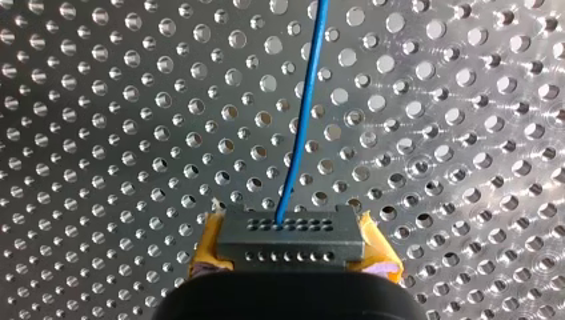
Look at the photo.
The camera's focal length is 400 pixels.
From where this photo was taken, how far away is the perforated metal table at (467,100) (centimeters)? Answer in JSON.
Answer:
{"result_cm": 20.7}
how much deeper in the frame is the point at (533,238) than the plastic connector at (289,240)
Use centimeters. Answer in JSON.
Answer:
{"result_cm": 11.0}
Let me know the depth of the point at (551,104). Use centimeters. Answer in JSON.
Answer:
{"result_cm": 20.1}
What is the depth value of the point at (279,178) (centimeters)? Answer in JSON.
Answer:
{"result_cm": 23.7}
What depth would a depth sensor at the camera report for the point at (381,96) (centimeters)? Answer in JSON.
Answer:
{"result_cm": 21.4}
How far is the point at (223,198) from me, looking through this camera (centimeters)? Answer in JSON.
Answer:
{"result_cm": 24.7}
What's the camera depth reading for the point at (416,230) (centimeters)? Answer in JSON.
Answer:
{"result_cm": 23.2}
